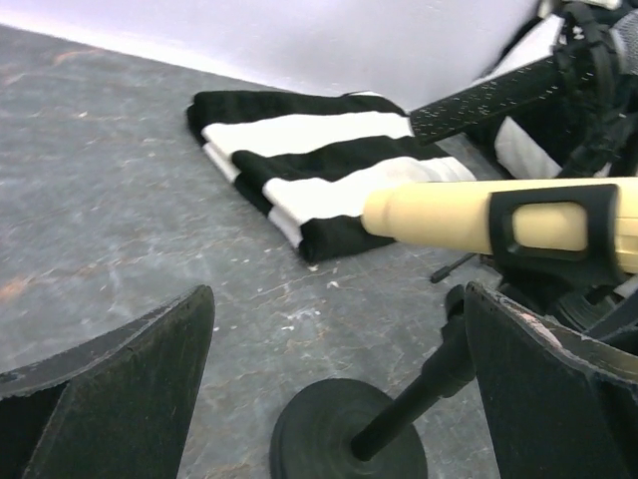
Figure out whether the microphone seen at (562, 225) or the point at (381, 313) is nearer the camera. the microphone seen at (562, 225)
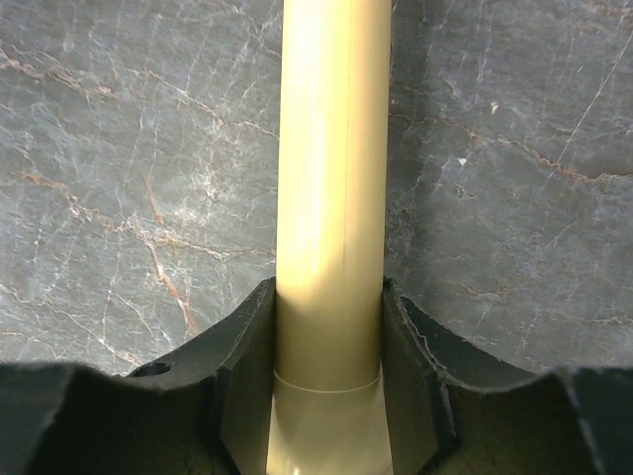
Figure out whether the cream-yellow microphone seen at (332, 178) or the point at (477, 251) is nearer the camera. the cream-yellow microphone seen at (332, 178)
